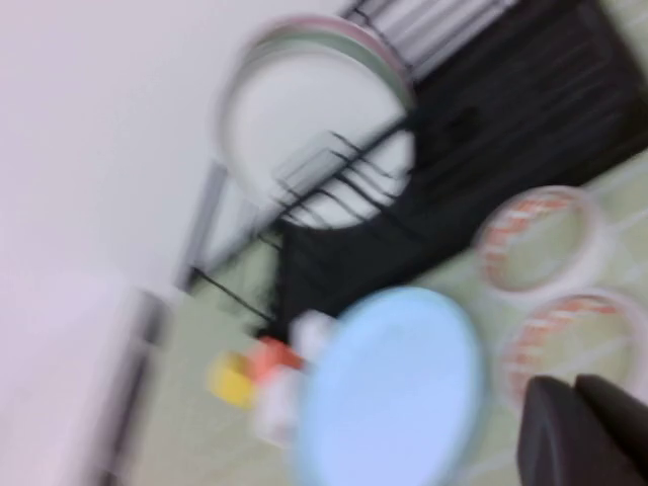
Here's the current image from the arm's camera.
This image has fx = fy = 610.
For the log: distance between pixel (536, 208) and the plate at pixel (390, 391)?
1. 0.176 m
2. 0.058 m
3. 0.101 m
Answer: 1.
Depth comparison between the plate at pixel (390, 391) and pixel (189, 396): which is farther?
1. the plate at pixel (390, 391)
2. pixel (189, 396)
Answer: 2.
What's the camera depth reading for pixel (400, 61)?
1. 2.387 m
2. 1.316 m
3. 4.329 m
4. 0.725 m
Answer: 4.
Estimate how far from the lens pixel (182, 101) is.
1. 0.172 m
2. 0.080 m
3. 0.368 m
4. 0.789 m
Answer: 4.
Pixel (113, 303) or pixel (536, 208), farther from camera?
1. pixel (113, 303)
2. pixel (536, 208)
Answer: 1.
